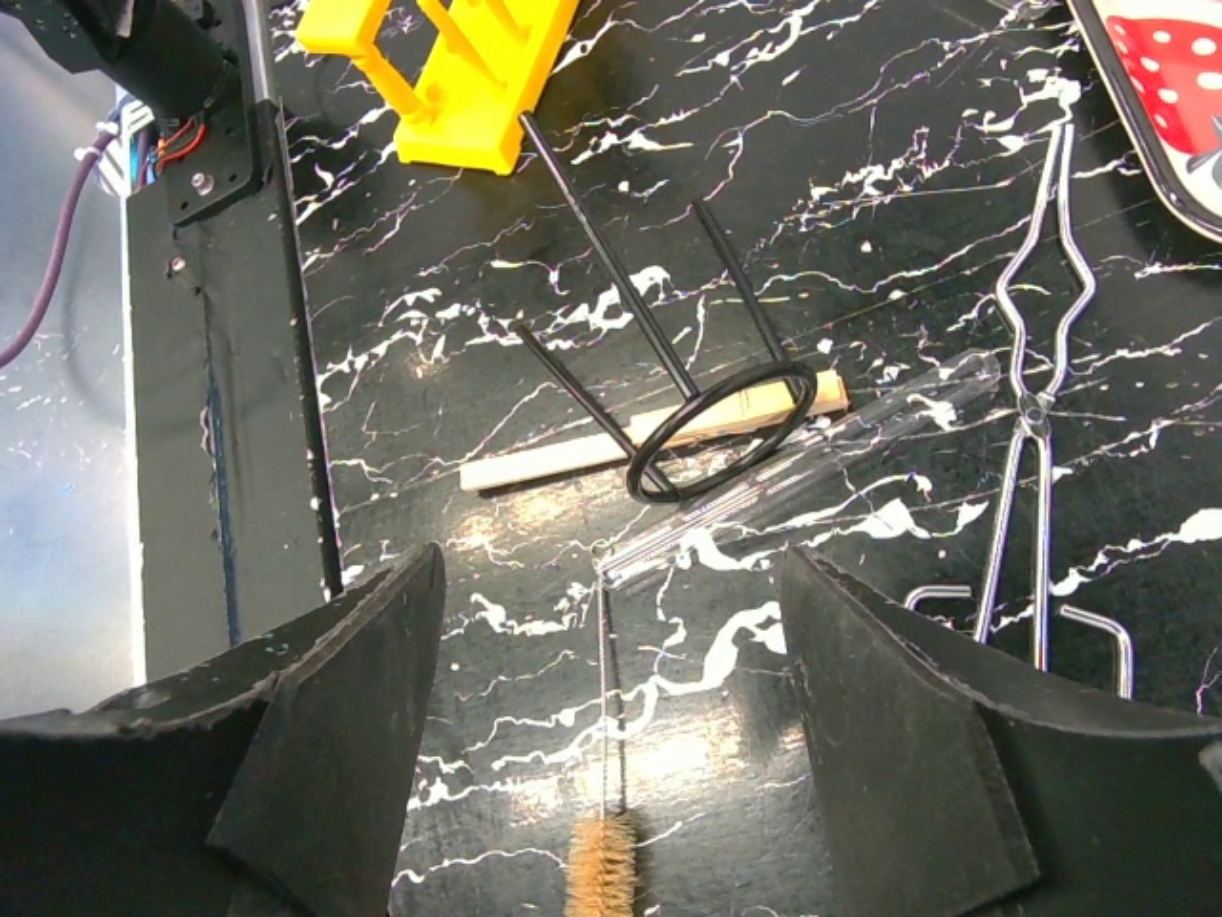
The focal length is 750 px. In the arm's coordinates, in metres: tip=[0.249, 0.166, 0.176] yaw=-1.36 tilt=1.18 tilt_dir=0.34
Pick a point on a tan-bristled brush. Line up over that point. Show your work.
Tan-bristled brush: pixel (600, 858)
Going straight down, the gripper lands at: (741, 629)
Error right in the image ≈ -0.055 m
Error up in the image ≈ -0.085 m
Image right, in the arm's axes = (cos(yaw), sin(yaw)) = (cos(-1.36), sin(-1.36)) = (0.209, -0.978)
Image up, in the arm's axes = (-sin(yaw), cos(yaw)) = (0.978, 0.209)
Move = error right * image right + error up * image up = -0.055 * (0.209, -0.978) + (-0.085) * (0.978, 0.209) = (-0.095, 0.036) m
Goal = tip + move = (0.249, 0.166) + (-0.095, 0.036) = (0.154, 0.202) m
Length of the move = sqrt((-0.095)^2 + 0.036^2) = 0.102 m
Lined up to begin with (within 0.02 m)? 0.102 >= 0.02, so no
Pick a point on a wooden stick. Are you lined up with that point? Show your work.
Wooden stick: pixel (760, 405)
Going straight down, the gripper lands at: (741, 629)
Error right in the image ≈ 0.016 m
Error up in the image ≈ 0.089 m
Image right, in the arm's axes = (cos(yaw), sin(yaw)) = (cos(-1.36), sin(-1.36)) = (0.209, -0.978)
Image up, in the arm's axes = (-sin(yaw), cos(yaw)) = (0.978, 0.209)
Move = error right * image right + error up * image up = 0.016 * (0.209, -0.978) + 0.089 * (0.978, 0.209) = (0.090, 0.003) m
Goal = tip + move = (0.249, 0.166) + (0.090, 0.003) = (0.339, 0.169) m
Length of the move = sqrt(0.090^2 + 0.003^2) = 0.090 m
Lined up (within 0.02 m)? 0.090 >= 0.02, so no
